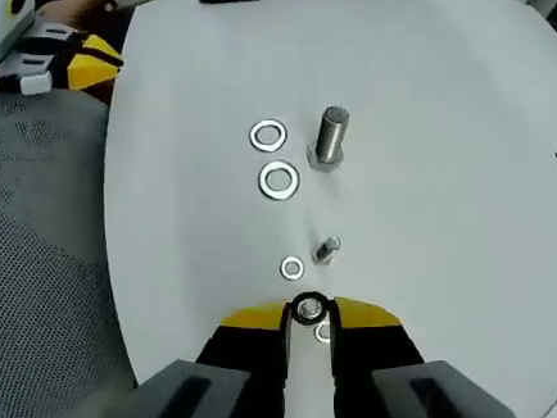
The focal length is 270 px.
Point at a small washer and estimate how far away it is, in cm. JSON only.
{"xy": [270, 148], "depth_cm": 25.3}
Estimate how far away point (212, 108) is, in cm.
27.0
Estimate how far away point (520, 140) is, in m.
0.280
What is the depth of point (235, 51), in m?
0.305
